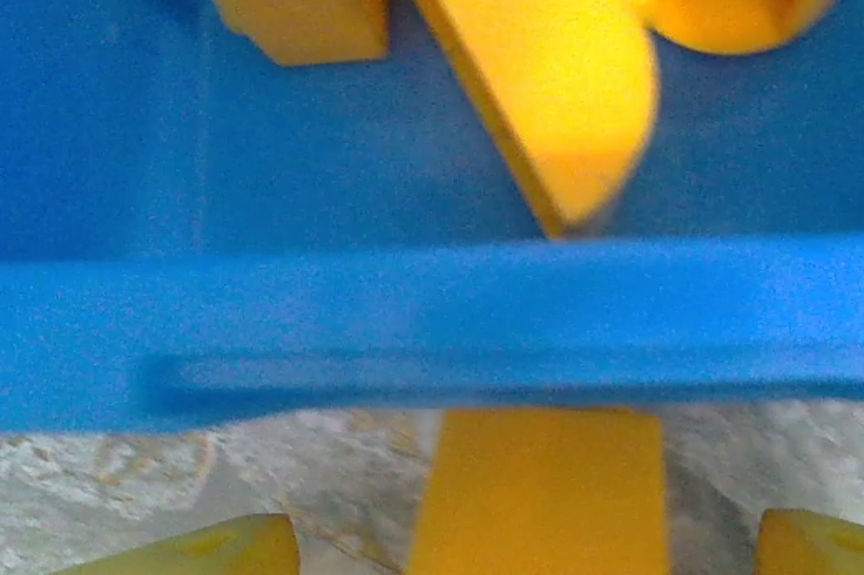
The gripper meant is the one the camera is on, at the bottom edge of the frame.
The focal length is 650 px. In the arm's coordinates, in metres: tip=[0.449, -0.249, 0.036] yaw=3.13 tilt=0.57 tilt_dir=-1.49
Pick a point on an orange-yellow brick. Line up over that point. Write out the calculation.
Orange-yellow brick: pixel (540, 560)
Spot straight below the gripper: (522, 548)
Error right in the picture ≈ 0.003 m
Error up in the picture ≈ 0.002 m
Picture right, in the arm's axes = (cos(yaw), sin(yaw)) = (cos(3.13), sin(3.13)) = (-1.000, 0.012)
Picture up, in the arm's axes = (-sin(yaw), cos(yaw)) = (-0.012, -1.000)
Move = error right × picture right + error up × picture up = 0.003 × (-1.000, 0.012) + 0.002 × (-0.012, -1.000) = (-0.003, -0.002) m
New position = tip + move = (0.449, -0.249) + (-0.003, -0.002) = (0.446, -0.251) m
Length of the move = √((-0.003)² + (-0.002)²) = 0.004 m
Lined up to begin with (within 0.02 m)? 0.004 < 0.02, so yes
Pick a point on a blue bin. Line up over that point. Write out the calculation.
Blue bin: pixel (507, 328)
Spot straight below the gripper: (522, 548)
Error right in the picture ≈ 0.003 m
Error up in the picture ≈ 0.028 m
Picture right, in the arm's axes = (cos(yaw), sin(yaw)) = (cos(3.13), sin(3.13)) = (-1.000, 0.012)
Picture up, in the arm's axes = (-sin(yaw), cos(yaw)) = (-0.012, -1.000)
Move = error right × picture right + error up × picture up = 0.003 × (-1.000, 0.012) + 0.028 × (-0.012, -1.000) = (-0.003, -0.028) m
New position = tip + move = (0.449, -0.249) + (-0.003, -0.028) = (0.446, -0.277) m
Length of the move = √((-0.003)² + (-0.028)²) = 0.028 m
Lined up to begin with (within 0.02 m)? 0.028 ≥ 0.02, so no
